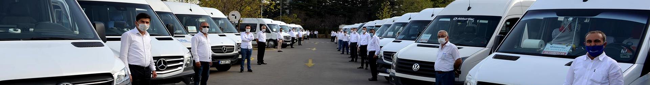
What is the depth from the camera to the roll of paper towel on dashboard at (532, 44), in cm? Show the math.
Opposite edges: (521, 42), (544, 43)
Real size parallel to the image plane ≈ 22.3 cm
Size in the image = √((544 − 521)² + (43 − 42)²) = 23 px
Focal length ≈ 730 px
Depth = focal length × real size / size in the image = 730 × 22.3 / 23 = 707.8 cm
